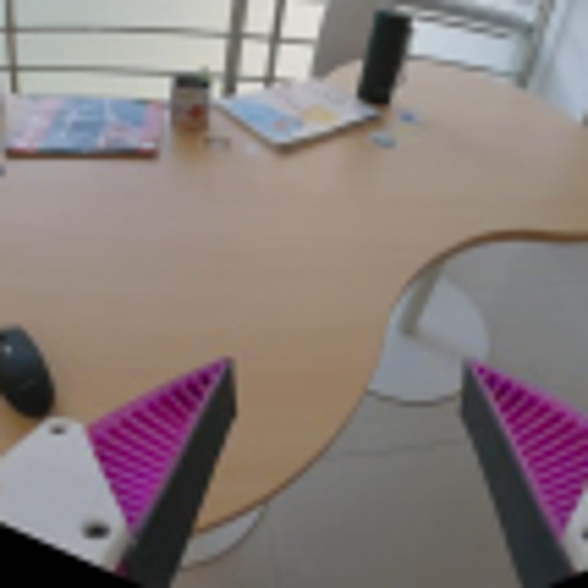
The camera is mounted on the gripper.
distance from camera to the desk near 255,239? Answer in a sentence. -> The depth at the desk near 255,239 is 63.3cm.
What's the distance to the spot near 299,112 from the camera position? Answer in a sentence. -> Relative to the camera, the spot near 299,112 sits at a depth of 87.8cm.
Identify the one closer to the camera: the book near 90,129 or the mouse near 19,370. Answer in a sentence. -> Looking at the book near 90,129 and the mouse near 19,370, what sits nearer the lens is the mouse.
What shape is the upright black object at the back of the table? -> Tall and roughly cylindrical
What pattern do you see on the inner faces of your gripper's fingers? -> They have a row of ridges or stripes in bright magenta and a darker shade.
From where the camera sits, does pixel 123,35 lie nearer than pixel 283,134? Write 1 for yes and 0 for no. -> 0
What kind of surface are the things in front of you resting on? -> They are resting on a light brown, wood-look table.
